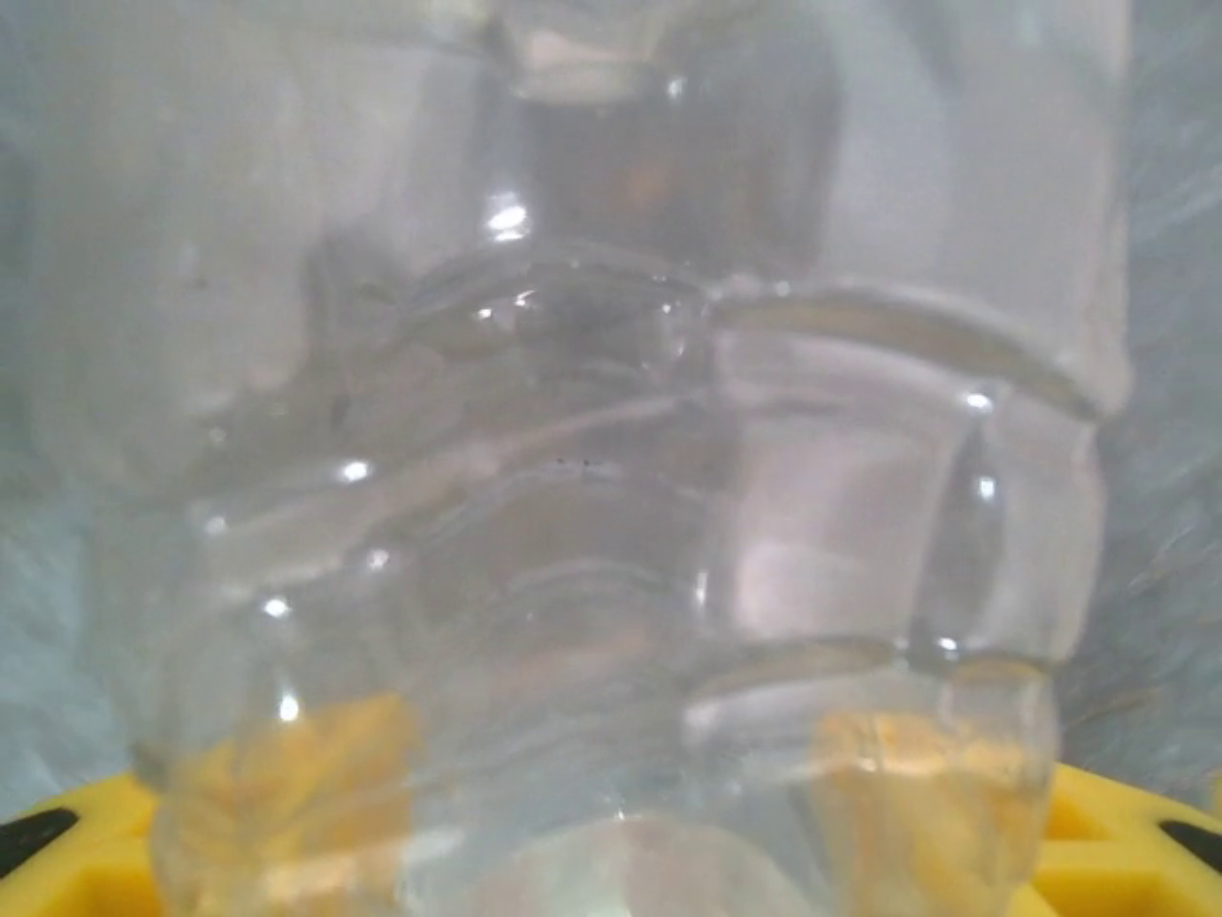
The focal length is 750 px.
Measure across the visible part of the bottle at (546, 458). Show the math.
Real span ≈ 39.2 cm
Endpoints: (54, 458), (1095, 458)
Span in pixels = 1095 - 54 = 1041 px
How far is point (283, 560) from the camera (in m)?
0.21
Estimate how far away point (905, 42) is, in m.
0.33
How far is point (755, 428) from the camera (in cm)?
27.5
